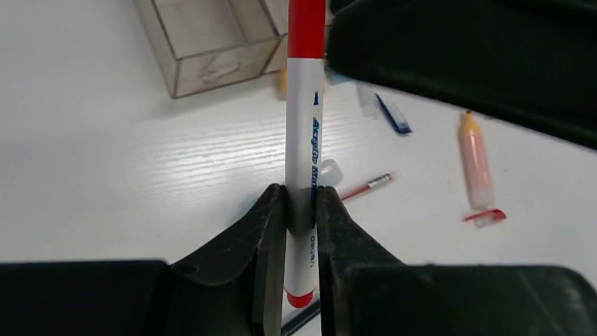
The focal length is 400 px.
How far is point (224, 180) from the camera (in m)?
0.315
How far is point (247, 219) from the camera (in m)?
0.107
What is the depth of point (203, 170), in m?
0.311
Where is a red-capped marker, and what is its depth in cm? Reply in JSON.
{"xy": [307, 18], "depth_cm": 13.0}
